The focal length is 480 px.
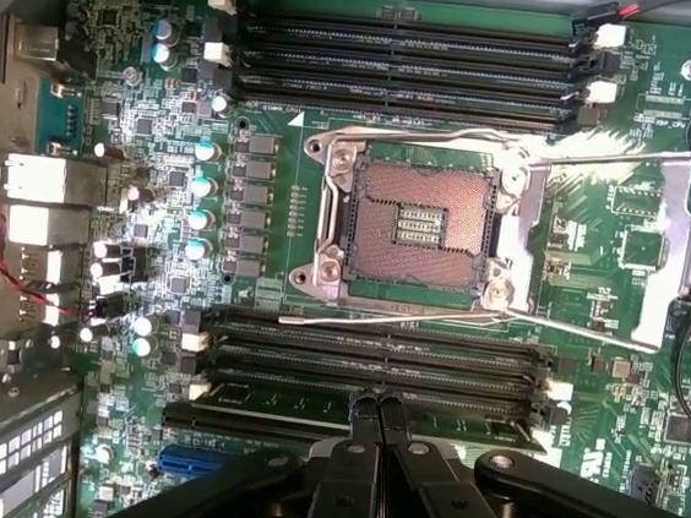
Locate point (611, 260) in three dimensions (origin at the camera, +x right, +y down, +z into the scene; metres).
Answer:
(0.111, 0.001, 0.200)

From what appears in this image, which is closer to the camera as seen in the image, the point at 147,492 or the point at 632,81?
the point at 632,81

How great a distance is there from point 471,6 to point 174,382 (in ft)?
0.672

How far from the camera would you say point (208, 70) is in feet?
0.654

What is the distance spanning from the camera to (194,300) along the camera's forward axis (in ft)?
0.701

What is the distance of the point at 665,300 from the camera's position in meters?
0.142

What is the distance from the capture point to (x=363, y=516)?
7.9 cm

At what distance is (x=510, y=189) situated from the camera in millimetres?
197

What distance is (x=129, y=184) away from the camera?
21.2cm

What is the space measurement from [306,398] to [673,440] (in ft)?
0.514

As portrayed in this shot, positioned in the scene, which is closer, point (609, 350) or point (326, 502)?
point (326, 502)

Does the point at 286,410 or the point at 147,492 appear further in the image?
the point at 147,492

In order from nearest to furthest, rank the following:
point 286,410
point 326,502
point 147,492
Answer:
point 326,502 → point 286,410 → point 147,492

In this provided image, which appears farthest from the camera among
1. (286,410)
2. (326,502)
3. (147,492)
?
(147,492)

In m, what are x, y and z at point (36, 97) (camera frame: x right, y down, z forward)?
(-0.128, -0.067, 0.198)

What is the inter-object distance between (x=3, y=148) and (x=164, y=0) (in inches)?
3.56

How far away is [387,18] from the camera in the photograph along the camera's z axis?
0.199m

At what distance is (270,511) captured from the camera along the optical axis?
0.307 ft

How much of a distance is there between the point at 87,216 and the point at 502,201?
0.180 m

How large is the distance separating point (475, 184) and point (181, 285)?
134mm

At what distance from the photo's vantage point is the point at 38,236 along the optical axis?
0.614 ft

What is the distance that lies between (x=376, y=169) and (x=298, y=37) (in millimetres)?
64

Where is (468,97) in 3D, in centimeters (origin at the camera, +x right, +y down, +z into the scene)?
(5.0, -6.6, 19.9)
